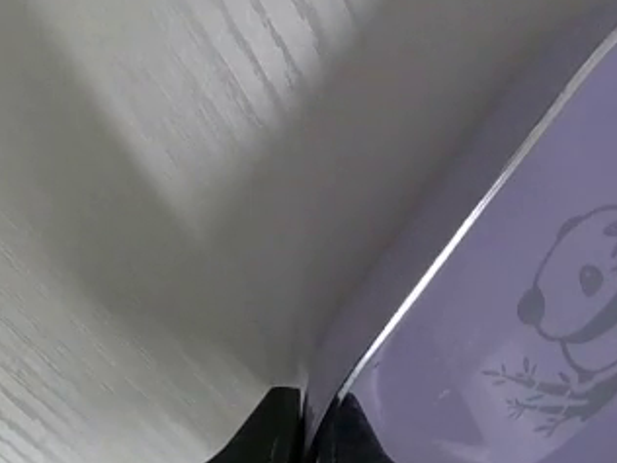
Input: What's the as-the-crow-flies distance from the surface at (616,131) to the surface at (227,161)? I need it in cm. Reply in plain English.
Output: The real-world distance between the surface at (616,131) and the surface at (227,161) is approximately 7.3 cm.
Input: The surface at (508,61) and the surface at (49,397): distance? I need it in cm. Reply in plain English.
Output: The direct distance between the surface at (508,61) and the surface at (49,397) works out to 10.4 cm.
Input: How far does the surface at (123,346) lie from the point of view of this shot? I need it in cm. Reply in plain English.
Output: The distance from the camera to the surface at (123,346) is 14.0 cm.
